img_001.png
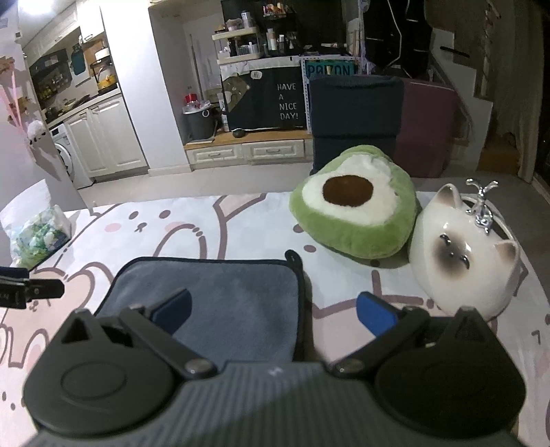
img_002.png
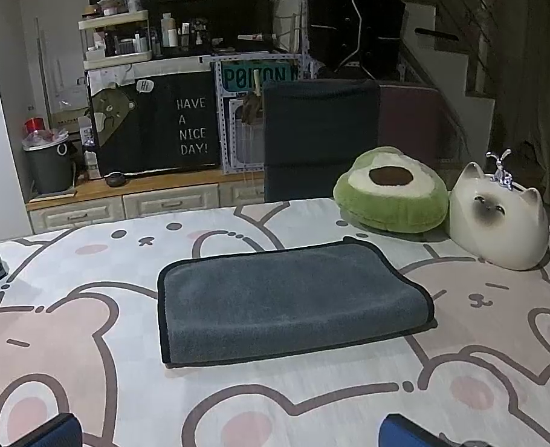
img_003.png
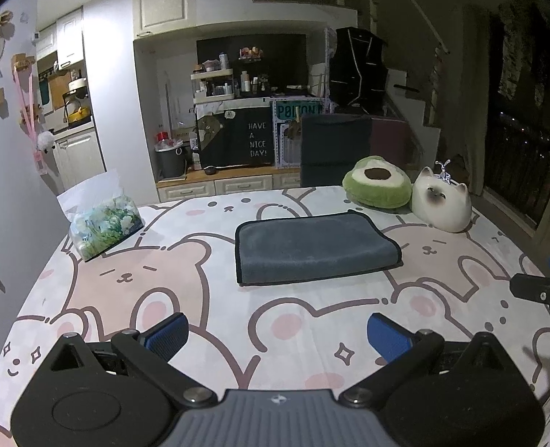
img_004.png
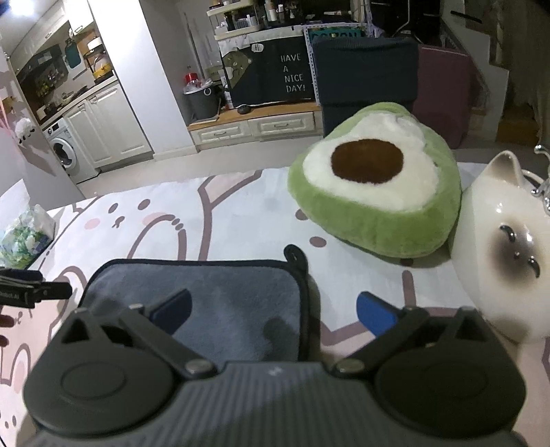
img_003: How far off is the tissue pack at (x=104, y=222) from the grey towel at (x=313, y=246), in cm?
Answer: 46.7 centimeters
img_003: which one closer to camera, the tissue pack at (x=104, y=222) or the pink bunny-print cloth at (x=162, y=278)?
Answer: the pink bunny-print cloth
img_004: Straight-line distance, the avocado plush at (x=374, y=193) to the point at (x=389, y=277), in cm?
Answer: 8.6 centimeters
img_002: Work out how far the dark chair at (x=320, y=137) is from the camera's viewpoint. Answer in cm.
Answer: 138.5 centimeters
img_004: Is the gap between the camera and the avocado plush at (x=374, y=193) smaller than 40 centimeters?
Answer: yes
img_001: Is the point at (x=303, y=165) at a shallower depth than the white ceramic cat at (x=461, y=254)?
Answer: no
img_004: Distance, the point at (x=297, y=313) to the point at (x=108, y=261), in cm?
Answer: 26.9 centimeters
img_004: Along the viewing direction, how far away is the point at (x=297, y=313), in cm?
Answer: 20.8 centimeters
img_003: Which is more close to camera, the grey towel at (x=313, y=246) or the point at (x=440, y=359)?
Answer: the point at (x=440, y=359)
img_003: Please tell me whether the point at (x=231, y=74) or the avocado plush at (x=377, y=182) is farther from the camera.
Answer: the point at (x=231, y=74)
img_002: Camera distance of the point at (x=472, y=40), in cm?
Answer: 222.8 centimeters
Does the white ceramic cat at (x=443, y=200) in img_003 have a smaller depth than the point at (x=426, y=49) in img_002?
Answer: yes
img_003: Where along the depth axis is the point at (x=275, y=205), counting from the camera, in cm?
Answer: 67.5 centimeters
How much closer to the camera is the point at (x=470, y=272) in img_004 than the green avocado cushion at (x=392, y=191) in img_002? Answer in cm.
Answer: 46.5 centimeters
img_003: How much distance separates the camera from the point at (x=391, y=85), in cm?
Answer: 191.9 centimeters
